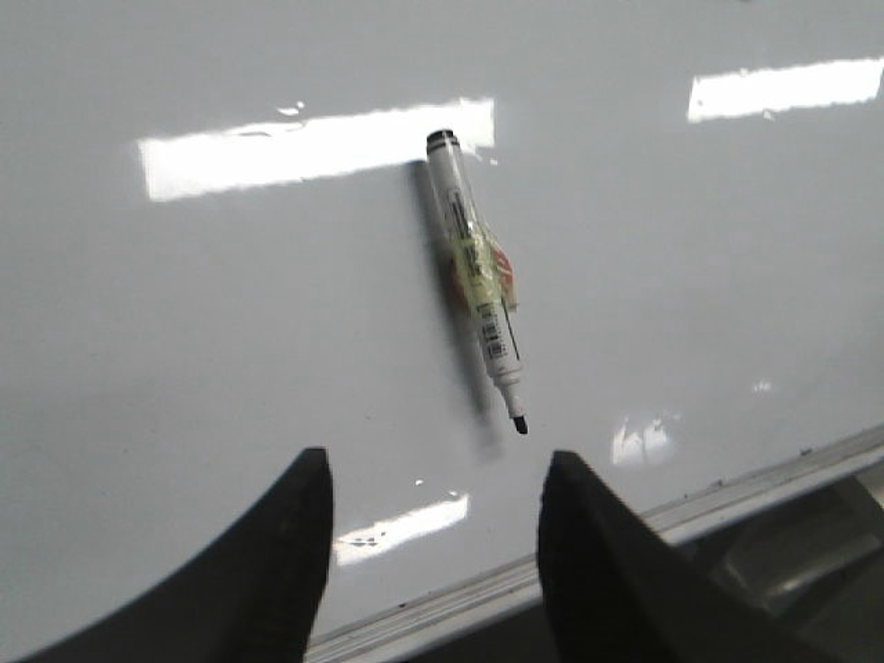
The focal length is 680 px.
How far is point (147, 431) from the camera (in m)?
0.252
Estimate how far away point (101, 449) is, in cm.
24.5
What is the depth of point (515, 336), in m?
0.317
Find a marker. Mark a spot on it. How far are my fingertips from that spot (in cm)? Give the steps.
Where the fingertips would meet: pixel (440, 497), depth ~ 11.6 cm
Marker: pixel (471, 241), depth ~ 29.2 cm
Ahead = object depth - fingertip depth = 29.2 - 11.6 = 17.6 cm
Right of the fingertips ~ 1.3 cm
Down from the fingertips ~ -6.0 cm
Distance = sqrt(ahead**2 + right**2 + down**2) = sqrt(17.6**2 + 1.3**2 + (-6.0)**2) = 18.6 cm
